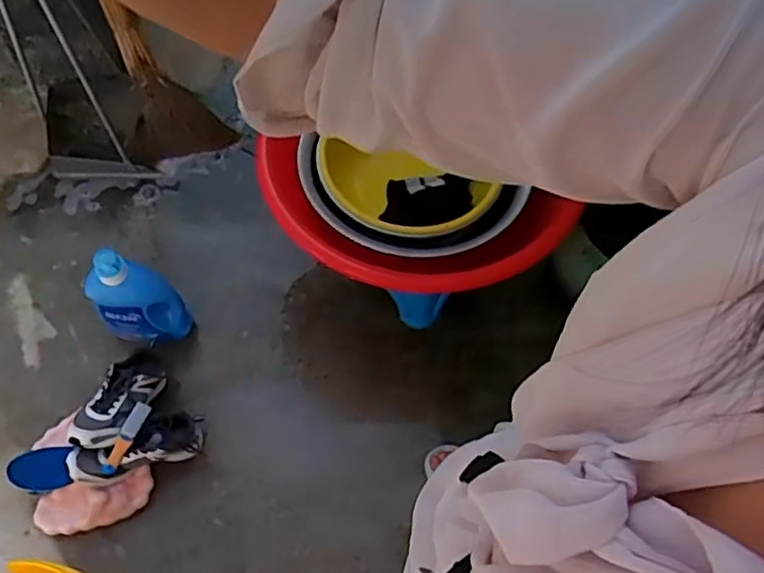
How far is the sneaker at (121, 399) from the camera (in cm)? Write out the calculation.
Edges: (152, 354), (82, 448)
True size across the line of sight ≈ 25.2 cm
Size in the image = √((152 - 82)² + (448 - 354)²) = 117 px
Focal length ≈ 650 px
Depth = focal length × true size / size in the image = 650 × 25.2 / 117 = 140.0 cm
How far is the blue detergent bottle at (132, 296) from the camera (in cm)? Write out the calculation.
Edges: (85, 278), (192, 331)
True size across the line of sight ≈ 27.0 cm
Size in the image = √((192 - 85)² + (331 - 278)²) = 119 px
Depth = focal length × true size / size in the image = 650 × 27.0 / 119 = 147.5 cm
